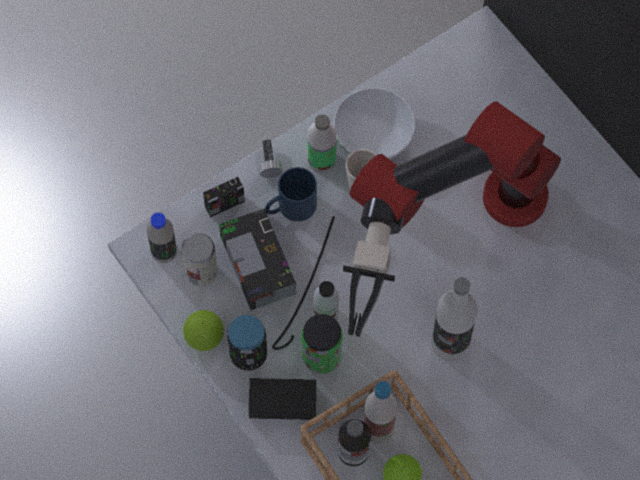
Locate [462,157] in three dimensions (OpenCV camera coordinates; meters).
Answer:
(0.261, -0.151, 3.226)

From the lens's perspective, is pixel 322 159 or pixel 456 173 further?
pixel 322 159

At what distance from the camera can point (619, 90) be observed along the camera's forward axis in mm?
3512

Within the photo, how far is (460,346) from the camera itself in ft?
11.234

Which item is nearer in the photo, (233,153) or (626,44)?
(626,44)

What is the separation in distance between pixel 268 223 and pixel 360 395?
1.365ft

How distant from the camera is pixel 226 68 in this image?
14.913ft

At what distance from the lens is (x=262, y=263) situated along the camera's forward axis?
3515 millimetres

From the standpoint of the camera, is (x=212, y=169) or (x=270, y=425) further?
(x=212, y=169)

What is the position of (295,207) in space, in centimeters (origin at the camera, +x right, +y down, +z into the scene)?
(-4.9, -6.6, 355.7)

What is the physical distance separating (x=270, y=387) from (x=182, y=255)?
0.313m

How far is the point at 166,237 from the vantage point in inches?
137.04

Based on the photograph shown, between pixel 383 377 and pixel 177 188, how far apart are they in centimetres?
118.8

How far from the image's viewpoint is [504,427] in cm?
343.7

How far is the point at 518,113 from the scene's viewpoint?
3.724 m

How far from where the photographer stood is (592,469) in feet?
11.164

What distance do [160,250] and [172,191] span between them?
0.891 m
